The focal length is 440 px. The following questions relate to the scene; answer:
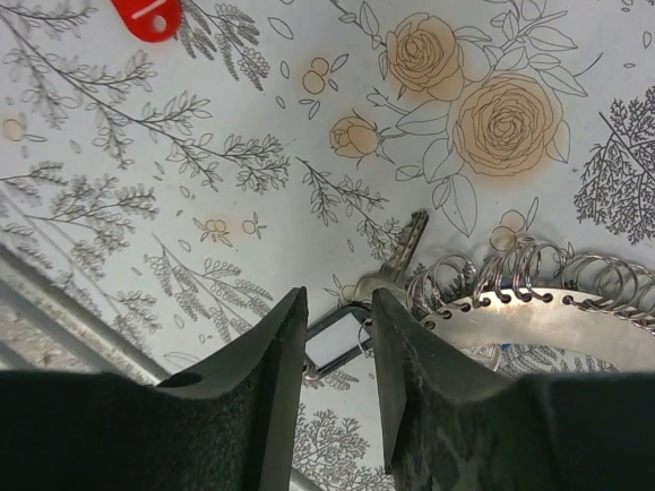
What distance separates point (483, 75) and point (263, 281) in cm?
12.2

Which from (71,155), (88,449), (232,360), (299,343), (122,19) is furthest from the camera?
(71,155)

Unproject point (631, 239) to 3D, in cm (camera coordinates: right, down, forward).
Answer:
(12.1, -0.2, 17.1)

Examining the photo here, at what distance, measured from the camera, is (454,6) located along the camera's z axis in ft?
0.514

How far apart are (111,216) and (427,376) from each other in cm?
16.7

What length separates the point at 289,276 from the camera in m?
0.193

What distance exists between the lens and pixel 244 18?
0.547 ft

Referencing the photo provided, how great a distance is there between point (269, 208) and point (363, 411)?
10.4 centimetres

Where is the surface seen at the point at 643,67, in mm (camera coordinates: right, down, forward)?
(114, -64, 154)

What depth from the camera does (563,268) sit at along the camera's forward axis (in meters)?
0.177

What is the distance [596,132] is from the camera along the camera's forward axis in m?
0.162

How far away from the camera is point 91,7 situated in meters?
0.173

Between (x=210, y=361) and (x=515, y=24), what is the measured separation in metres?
0.153

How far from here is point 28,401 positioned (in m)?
0.034

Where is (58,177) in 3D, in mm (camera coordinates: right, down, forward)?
(-116, -30, 194)

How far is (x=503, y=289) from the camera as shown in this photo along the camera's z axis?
0.179 metres

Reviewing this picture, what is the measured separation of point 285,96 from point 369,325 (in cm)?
10.0

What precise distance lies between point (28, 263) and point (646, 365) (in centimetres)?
27.9

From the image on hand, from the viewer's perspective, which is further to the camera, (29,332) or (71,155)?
(29,332)

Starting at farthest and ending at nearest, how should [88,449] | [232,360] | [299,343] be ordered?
1. [299,343]
2. [232,360]
3. [88,449]

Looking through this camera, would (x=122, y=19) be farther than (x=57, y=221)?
No

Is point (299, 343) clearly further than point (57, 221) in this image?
No

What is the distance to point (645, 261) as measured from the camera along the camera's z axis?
0.565 feet
